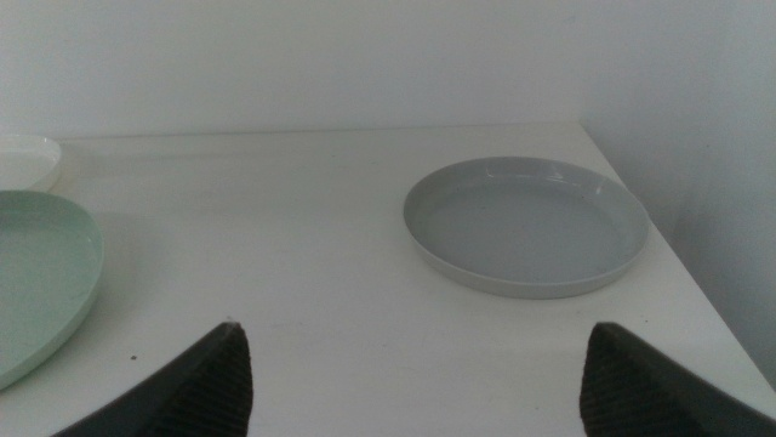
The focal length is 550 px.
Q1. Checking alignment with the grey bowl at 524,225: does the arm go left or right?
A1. Right

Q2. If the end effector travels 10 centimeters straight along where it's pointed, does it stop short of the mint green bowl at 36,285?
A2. Yes

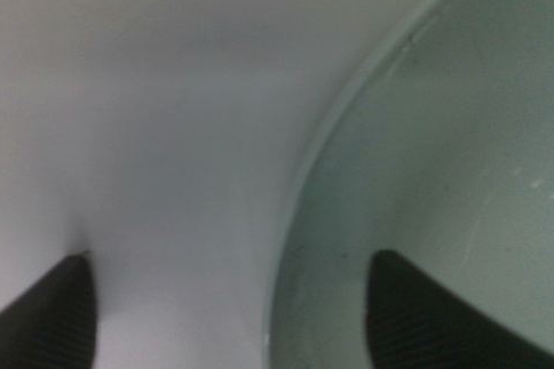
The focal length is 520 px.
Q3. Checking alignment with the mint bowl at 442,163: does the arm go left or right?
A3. Right

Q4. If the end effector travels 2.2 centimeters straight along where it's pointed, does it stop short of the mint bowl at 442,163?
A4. No

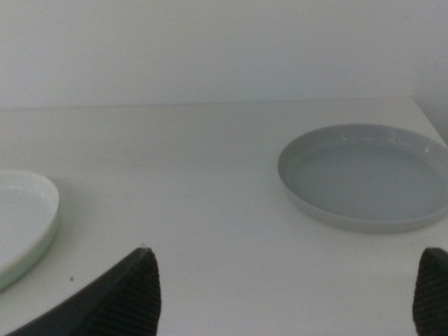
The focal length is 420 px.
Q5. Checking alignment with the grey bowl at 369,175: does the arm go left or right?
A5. Right

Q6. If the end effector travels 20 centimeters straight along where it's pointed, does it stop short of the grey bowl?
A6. Yes

